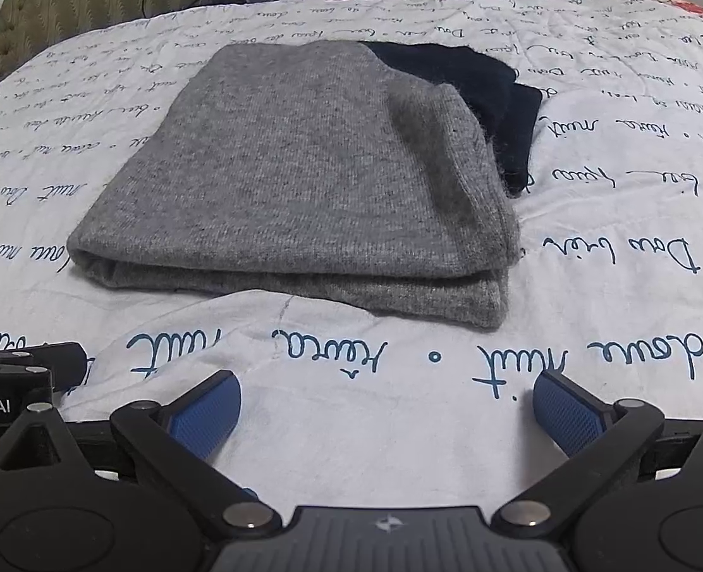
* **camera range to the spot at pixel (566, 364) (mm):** 155
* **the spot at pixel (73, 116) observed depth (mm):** 404
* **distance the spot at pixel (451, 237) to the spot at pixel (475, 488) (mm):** 97
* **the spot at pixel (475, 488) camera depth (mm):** 127
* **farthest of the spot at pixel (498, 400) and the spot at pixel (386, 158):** spot at pixel (386, 158)
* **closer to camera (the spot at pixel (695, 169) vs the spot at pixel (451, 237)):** spot at pixel (451, 237)
